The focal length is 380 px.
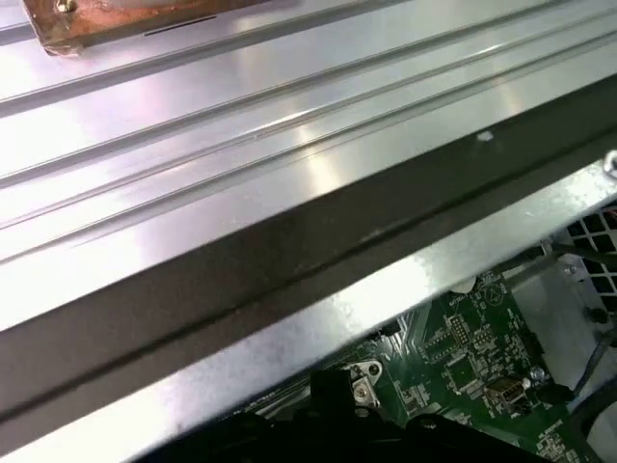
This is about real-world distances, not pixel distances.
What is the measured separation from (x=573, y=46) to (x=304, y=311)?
1.163 feet

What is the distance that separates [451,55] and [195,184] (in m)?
0.198

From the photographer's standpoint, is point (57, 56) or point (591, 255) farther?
point (591, 255)

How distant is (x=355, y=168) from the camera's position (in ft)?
0.797

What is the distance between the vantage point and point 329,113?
0.795 feet

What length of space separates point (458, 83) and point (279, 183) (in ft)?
0.486

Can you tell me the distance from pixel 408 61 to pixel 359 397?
0.215 m

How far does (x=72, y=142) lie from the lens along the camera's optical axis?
0.673 ft

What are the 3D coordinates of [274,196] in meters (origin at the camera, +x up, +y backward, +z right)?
(0.024, -0.230, -0.020)

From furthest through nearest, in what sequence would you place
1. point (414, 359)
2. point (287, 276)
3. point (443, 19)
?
point (443, 19) > point (414, 359) > point (287, 276)

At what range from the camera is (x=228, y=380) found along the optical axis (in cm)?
4.4

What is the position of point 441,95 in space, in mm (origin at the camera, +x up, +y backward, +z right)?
(98, -262, 92)

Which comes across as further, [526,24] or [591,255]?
[526,24]

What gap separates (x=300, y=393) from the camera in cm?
18.9

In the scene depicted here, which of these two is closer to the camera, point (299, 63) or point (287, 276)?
point (287, 276)

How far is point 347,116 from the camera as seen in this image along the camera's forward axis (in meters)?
0.244

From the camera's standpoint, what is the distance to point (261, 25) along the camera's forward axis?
240 millimetres

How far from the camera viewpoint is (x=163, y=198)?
215mm

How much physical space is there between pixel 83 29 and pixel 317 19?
13.9cm

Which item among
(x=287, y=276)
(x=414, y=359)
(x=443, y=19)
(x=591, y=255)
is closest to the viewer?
(x=287, y=276)

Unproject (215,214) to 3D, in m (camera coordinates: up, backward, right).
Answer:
(0.013, -0.222, -0.053)

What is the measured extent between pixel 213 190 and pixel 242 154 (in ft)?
0.090

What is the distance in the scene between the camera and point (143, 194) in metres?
0.212
